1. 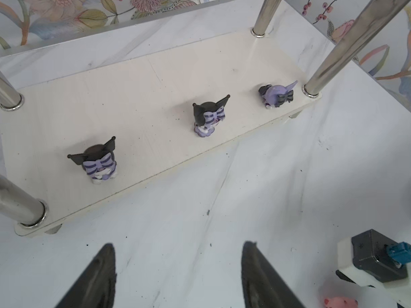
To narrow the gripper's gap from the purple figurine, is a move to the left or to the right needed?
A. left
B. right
A
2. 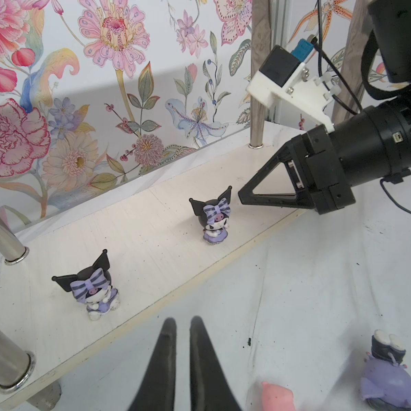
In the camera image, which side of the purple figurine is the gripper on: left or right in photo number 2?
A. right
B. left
B
